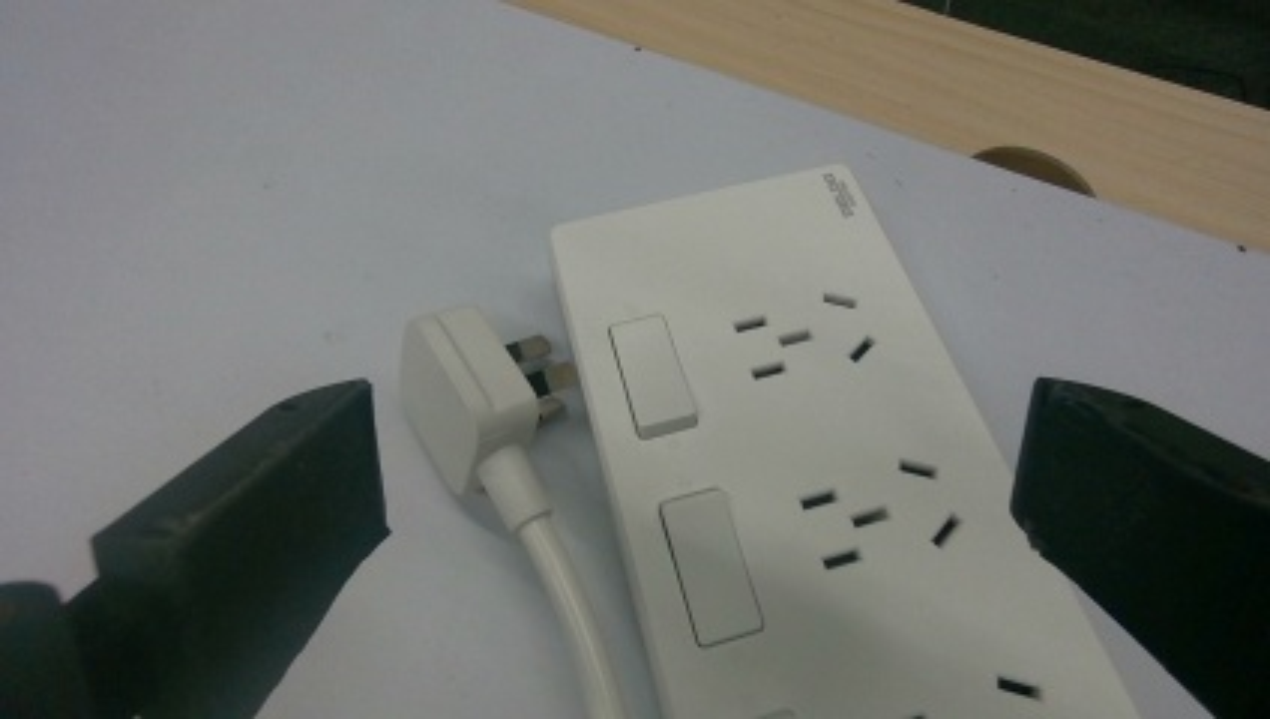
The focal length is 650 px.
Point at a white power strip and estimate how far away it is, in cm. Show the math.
Location: (837, 462)
Edges: (617, 528), (989, 436)
Size in the image = √((989 - 617)² + (528 - 436)²) = 383 px
Physical size ≈ 8.4 cm
Distance from the camera = focal length · physical size / size in the image = 650 · 8.4 / 383 = 14.3 cm
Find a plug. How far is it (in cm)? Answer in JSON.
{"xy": [471, 393], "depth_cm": 13.7}
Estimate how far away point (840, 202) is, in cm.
17.1
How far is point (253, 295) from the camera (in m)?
0.19
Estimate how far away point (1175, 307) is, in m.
0.18
